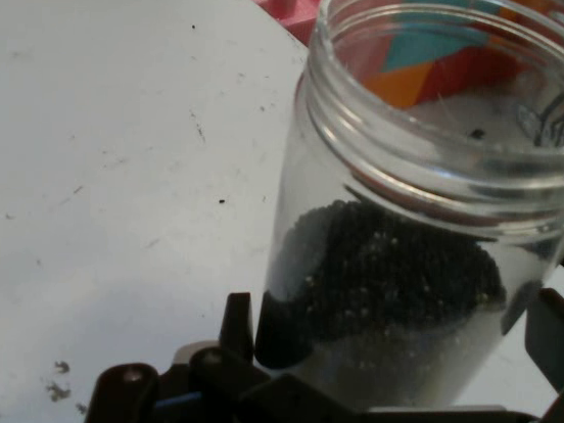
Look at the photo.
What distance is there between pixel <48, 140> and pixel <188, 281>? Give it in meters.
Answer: About 0.123m.
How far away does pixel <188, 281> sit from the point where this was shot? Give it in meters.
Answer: About 0.291m.
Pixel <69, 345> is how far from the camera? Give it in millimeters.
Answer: About 263mm.
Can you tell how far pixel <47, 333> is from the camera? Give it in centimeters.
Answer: About 26.5cm.
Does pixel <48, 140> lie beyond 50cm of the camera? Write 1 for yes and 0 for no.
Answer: 0
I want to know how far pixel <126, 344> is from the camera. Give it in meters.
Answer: About 0.265m.
